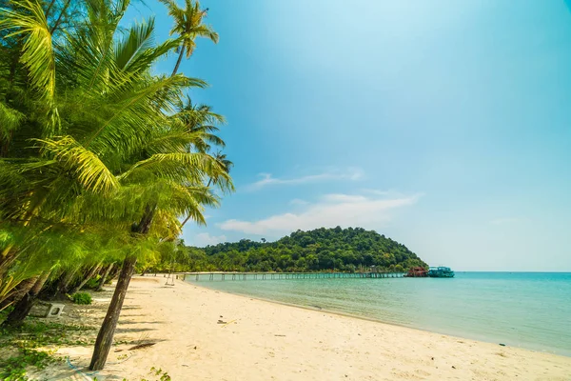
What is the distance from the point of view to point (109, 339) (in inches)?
199

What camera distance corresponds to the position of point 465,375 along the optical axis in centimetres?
648

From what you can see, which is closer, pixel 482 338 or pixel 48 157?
pixel 48 157

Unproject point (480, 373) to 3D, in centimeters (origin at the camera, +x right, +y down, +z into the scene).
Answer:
(462, 435, 672)

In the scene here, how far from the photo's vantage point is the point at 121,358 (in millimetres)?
5707

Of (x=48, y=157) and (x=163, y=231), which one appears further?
(x=163, y=231)

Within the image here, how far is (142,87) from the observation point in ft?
11.3

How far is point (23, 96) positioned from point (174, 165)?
71.5 inches

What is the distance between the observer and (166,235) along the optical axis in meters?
11.0

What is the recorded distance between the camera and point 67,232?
369 centimetres

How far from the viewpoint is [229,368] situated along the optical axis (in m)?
5.84

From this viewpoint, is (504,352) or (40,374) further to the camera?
(504,352)

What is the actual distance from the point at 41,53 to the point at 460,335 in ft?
51.7

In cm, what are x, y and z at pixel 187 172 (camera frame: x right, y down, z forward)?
(-158, -28, 453)

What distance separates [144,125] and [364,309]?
779 inches

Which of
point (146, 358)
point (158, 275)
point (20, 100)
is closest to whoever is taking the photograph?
point (20, 100)

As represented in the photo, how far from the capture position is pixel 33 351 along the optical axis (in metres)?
5.32

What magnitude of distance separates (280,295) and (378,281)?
4610cm

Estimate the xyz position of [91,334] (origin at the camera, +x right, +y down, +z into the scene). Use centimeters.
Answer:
(-509, 379, 744)

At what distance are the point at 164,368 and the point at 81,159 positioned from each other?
4688 millimetres

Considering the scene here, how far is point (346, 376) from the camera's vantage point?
227 inches

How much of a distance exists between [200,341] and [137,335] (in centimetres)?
182

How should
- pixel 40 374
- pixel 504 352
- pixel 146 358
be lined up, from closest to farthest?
pixel 40 374
pixel 146 358
pixel 504 352
